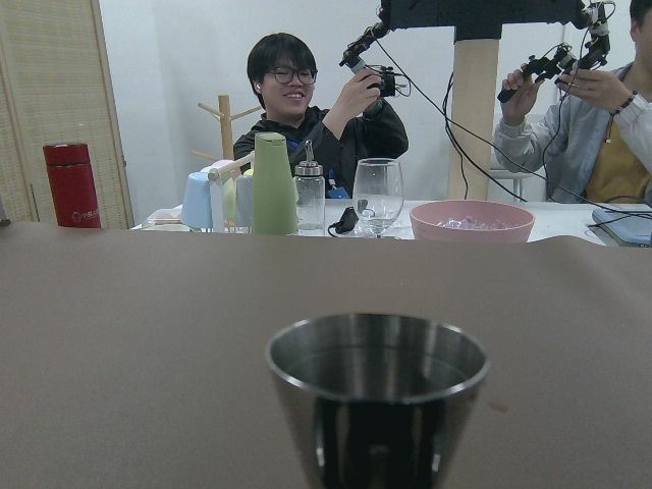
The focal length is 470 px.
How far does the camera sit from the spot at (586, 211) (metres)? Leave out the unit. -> 1.144
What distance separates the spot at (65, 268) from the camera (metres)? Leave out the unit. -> 0.561
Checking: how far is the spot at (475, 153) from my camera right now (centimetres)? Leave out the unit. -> 114.8
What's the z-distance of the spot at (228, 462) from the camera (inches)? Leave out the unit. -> 10.4
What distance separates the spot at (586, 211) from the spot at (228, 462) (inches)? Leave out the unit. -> 44.6
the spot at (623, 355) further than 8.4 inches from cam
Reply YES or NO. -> YES
